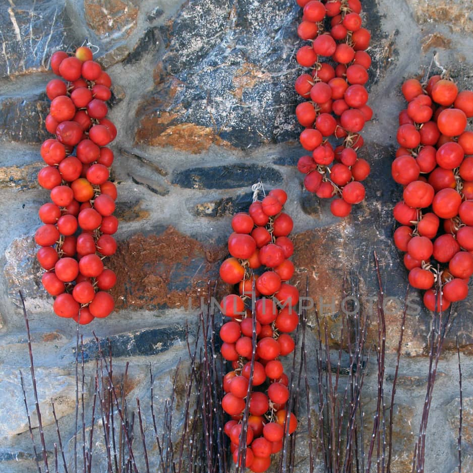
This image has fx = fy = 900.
(1) Edge to edge, how wide is the hanging bunch of tomatoes near (x=258, y=331), in cm?
Solution: roughly 11 cm
(2) Give me the depth of the dark gray stone near (x=240, y=57). Use cm.
Solution: roughly 138 cm
(3) what length is the hanging bunch of tomatoes near (x=258, y=331)
Use cm.
Solution: roughly 41 cm
(4) depth of the hanging bunch of tomatoes near (x=258, y=331)
Use cm.
Solution: roughly 134 cm
(5) In three-dimensional space, how far apart are the hanging bunch of tomatoes near (x=258, y=331) and the dark gray stone near (x=240, y=57), in cm?
Solution: roughly 42 cm
